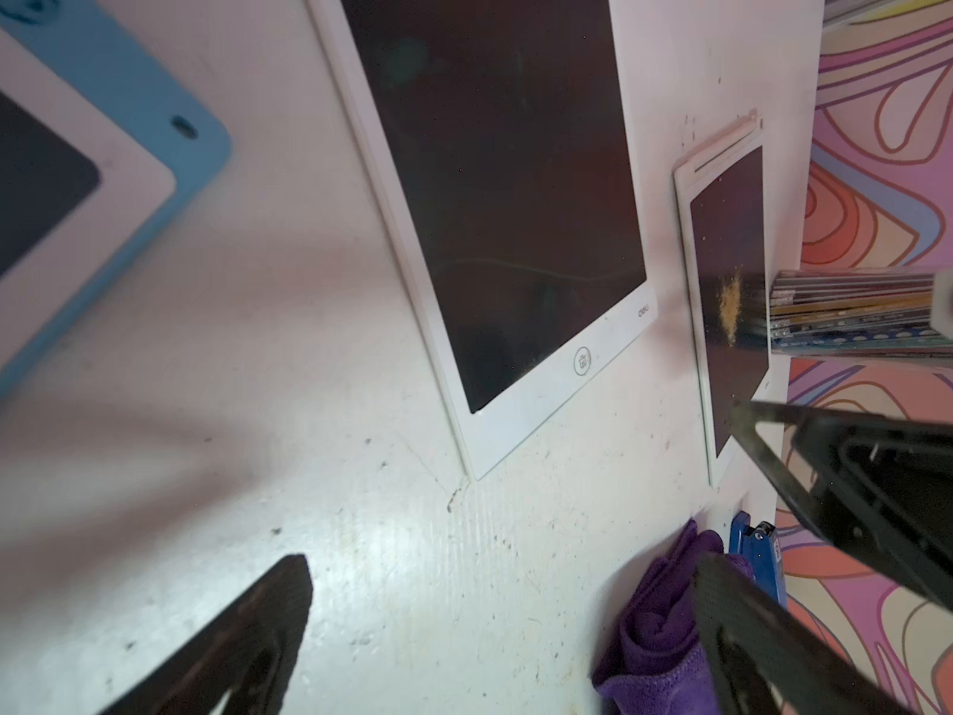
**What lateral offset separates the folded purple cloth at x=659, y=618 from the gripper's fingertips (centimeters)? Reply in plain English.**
For the folded purple cloth at x=659, y=618: 10.5 centimeters to the right.

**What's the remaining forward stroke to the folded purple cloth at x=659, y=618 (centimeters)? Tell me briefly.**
Approx. 9.4 centimeters.

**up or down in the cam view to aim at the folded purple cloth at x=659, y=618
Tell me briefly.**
In the picture, down.

